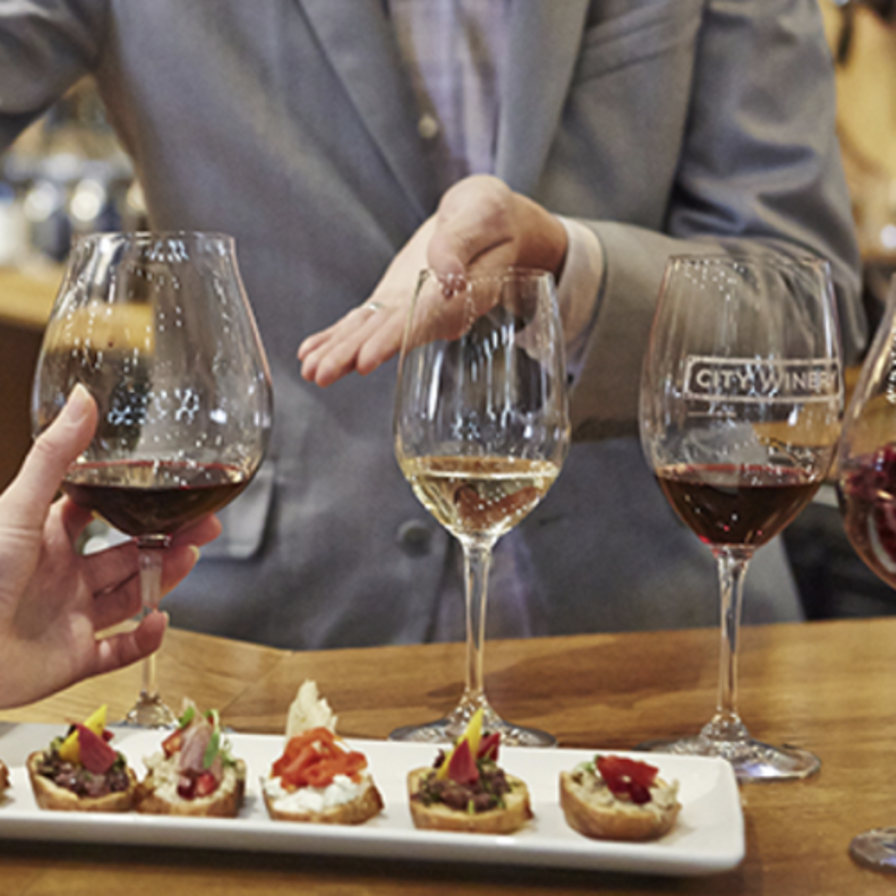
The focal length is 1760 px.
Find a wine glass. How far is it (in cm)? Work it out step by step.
Position in the image: (742, 438)
Opposite edges: (739, 775), (749, 255)
Apparent size = sqrt((749 - 739)^2 + (775 - 255)^2) = 520 px
Actual size ≈ 22.9 cm
Depth = focal length * actual size / apparent size = 1760 * 22.9 / 520 = 77.5 cm
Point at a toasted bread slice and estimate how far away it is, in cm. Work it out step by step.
Position in the image: (468, 819)
Opposite edges: (411, 805), (531, 814)
Apparent size = sqrt((531 - 411)^2 + (814 - 805)^2) = 120 px
Actual size ≈ 4.4 cm
Depth = focal length * actual size / apparent size = 1760 * 4.4 / 120 = 64.5 cm
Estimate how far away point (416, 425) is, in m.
0.80
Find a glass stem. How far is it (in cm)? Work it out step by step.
Position in the image: (730, 644)
Opposite edges: (724, 740), (733, 549)
Apparent size = sqrt((733 - 724)^2 + (740 - 549)^2) = 191 px
Actual size ≈ 8.6 cm
Depth = focal length * actual size / apparent size = 1760 * 8.6 / 191 = 79.2 cm
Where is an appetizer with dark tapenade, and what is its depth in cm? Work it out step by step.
Position in the image: (468, 789)
Opposite edges: (407, 785), (527, 789)
Apparent size = sqrt((527 - 407)^2 + (789 - 785)^2) = 120 px
Actual size ≈ 4.4 cm
Depth = focal length * actual size / apparent size = 1760 * 4.4 / 120 = 64.5 cm
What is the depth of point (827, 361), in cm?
77.7
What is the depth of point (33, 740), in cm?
73.1
